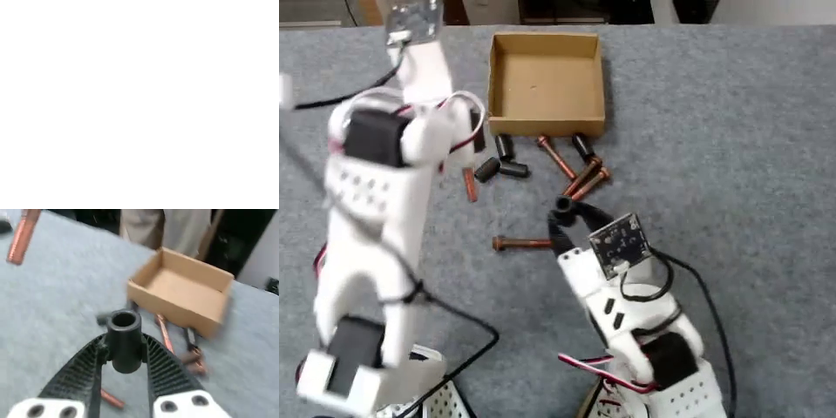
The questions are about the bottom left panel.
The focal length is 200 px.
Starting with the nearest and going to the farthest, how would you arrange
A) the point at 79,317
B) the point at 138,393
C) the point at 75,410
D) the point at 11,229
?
the point at 75,410, the point at 138,393, the point at 79,317, the point at 11,229

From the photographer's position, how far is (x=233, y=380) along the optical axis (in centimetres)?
25.7

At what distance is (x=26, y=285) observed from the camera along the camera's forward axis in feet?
1.165

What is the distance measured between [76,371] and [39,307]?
26.2cm

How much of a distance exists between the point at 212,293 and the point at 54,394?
357mm

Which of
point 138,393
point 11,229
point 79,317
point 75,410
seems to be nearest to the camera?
point 75,410

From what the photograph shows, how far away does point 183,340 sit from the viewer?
0.299 meters

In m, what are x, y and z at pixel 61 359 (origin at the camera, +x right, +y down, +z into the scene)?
(-0.099, 0.064, 0.262)

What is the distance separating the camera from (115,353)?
119 millimetres

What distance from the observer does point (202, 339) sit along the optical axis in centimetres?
30.5

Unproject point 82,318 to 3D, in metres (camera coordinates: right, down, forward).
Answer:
(-0.085, 0.013, 0.312)

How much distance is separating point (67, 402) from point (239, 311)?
0.344 metres

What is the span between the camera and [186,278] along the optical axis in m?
0.408

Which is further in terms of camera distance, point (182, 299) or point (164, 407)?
point (182, 299)

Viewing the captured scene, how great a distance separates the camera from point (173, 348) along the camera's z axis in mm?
286

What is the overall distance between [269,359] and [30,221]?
1.075ft

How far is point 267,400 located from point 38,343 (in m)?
0.304

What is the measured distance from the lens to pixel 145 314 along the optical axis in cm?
33.1

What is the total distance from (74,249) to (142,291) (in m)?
0.232

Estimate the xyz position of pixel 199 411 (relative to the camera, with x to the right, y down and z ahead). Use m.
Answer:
(0.023, 0.038, 0.074)

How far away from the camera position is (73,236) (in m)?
0.499

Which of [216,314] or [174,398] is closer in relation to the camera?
[174,398]

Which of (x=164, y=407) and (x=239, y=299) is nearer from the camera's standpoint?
(x=164, y=407)
